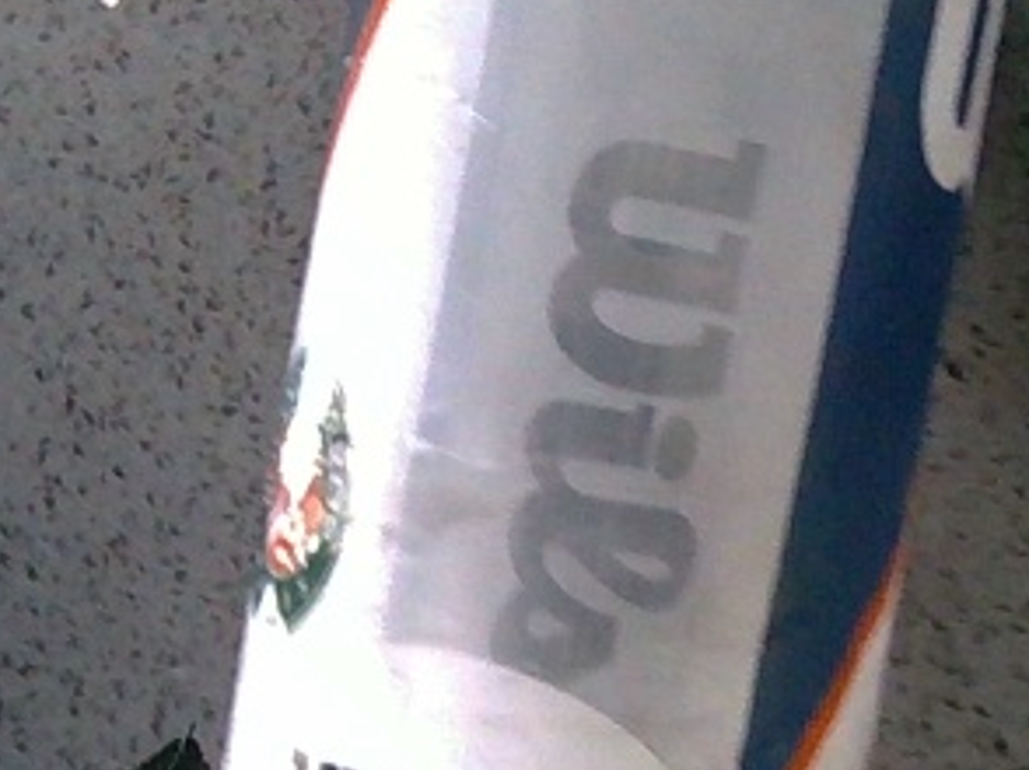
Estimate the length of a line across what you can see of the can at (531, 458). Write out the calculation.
Real size: about 6.4 cm
Edge pixels: (284, 418), (903, 519)
Size in pixels = sqrt((903 - 284)^2 + (519 - 418)^2) = 627 px
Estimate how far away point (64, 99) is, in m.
0.233
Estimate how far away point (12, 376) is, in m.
0.232
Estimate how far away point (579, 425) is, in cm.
12.6
